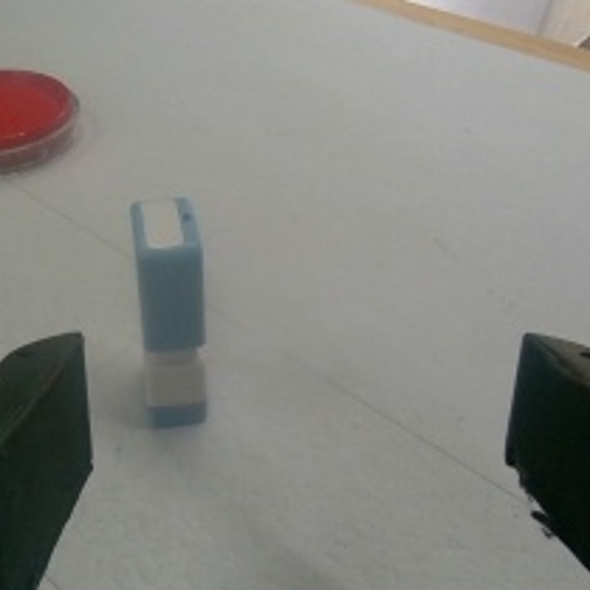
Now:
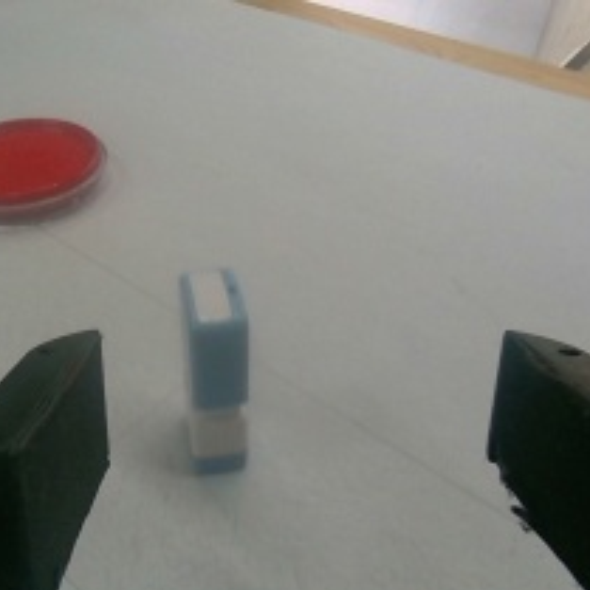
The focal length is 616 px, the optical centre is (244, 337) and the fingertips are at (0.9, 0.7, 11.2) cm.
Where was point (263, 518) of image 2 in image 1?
[221, 472]
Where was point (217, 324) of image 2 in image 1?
[168, 252]
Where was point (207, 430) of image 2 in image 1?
[161, 376]
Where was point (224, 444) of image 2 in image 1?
[179, 392]
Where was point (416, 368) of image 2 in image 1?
[393, 326]
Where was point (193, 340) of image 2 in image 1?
[142, 270]
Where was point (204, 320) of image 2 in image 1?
[154, 247]
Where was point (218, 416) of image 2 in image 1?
[173, 360]
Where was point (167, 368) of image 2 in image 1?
[127, 318]
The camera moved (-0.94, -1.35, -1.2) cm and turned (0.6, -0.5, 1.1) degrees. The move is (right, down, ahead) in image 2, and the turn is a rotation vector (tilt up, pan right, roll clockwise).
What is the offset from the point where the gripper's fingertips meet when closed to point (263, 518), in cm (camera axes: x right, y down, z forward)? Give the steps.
Match in image 1: (221, 472)
Lens distortion: small
Without the rotation = (221, 472) rotated by (-0.6, 0.5, -1.1) degrees = (229, 479)
Parallax in y = 479 − 518 = -39 px
Pixels from centre = 479 − 337 = 142 px
Depth = (focal length × move down − pixels from centre × move ahead) ÷ parallax = (616 × (-1.35) − 142 × (-1.2)) ÷ (-39) = (-831.6 − (-170.4)) ÷ (-39) = -661.2 ÷ (-39) = 17.0 cm
Right of the camera = (x − centre x) × depth ÷ focal length = (263 − 244) × 17.0 ÷ 616 = 0.5 cm
Down from the camera = (y − centre y) × depth ÷ focal length = (518 − 337) × 17.0 ÷ 616 = 5.0 cm
From the fingertips = (right, down, depth) − fingertips = (0.5, 5.0, 17.0) − (0.9, 0.7, 11.2) = (-0.4, 4.3, 5.8) cm
Between the fingers? no
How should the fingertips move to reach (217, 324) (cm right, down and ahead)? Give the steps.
Match in image 1: (168, 252)
Lens distortion: small
Without the rotation = (168, 252) rotated by (-0.6, 0.5, -1.1) degrees = (172, 260)
Parallax in y = 260 − 324 = -64 px
Pixels from centre = 260 − 337 = -77 px
Depth = (focal length × move down − pixels from centre × move ahead) ÷ parallax = (616 × (-1.35) − (-77) × (-1.2)) ÷ (-64) = (-831.6 − 92.4) ÷ (-64) = -924 ÷ (-64) = 14.4 cm
Right of the camera = (x − centre x) × depth ÷ focal length = (217 − 244) × 14.4 ÷ 616 = -0.6 cm
Down from the camera = (y − centre y) × depth ÷ focal length = (324 − 337) × 14.4 ÷ 616 = -0.3 cm
From the fingertips = (right, down, depth) − fingertips = (-0.6, -0.3, 14.4) − (0.9, 0.7, 11.2) = (-1.5, -1.0, 3.2) cm
Between the fingers? no
